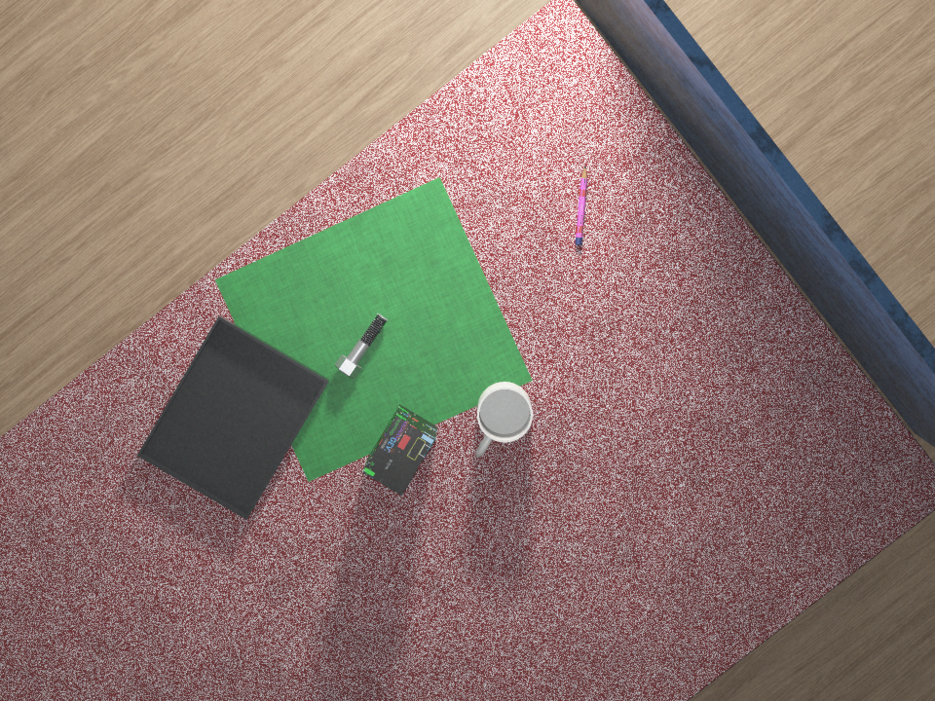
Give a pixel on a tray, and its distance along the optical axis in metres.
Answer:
(233, 417), 3.962 metres

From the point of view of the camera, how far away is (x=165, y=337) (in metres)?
3.96

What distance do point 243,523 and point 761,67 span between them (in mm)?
1248

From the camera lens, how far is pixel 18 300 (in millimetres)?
4605

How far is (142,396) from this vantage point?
396.4 cm

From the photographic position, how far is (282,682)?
13.111 ft

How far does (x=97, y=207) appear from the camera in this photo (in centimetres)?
459.2

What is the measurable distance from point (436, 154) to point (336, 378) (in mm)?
358

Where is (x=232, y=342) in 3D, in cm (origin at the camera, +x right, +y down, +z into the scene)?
(-34.3, -1.2, 395.4)

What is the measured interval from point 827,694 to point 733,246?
105.0 cm

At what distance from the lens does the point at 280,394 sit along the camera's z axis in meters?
3.96

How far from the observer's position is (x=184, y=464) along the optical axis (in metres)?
3.97

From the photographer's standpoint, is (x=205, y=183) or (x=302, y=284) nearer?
(x=302, y=284)

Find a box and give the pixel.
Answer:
(400,450)

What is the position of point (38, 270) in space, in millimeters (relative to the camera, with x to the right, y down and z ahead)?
(-729, -136, 4601)

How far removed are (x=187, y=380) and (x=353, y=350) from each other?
0.814ft

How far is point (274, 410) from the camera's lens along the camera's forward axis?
3961 mm

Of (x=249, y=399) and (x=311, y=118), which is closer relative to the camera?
(x=249, y=399)
